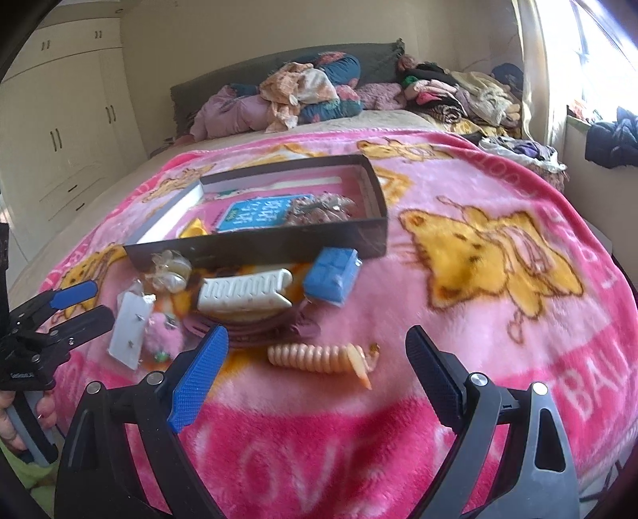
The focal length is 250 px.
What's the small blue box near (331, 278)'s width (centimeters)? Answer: Something like 3.4 centimeters.
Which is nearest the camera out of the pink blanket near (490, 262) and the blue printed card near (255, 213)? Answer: It's the pink blanket.
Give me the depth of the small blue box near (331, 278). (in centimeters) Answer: Depth: 17.7 centimeters.
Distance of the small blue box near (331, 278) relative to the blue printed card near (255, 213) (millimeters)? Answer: Roughly 179 millimeters.
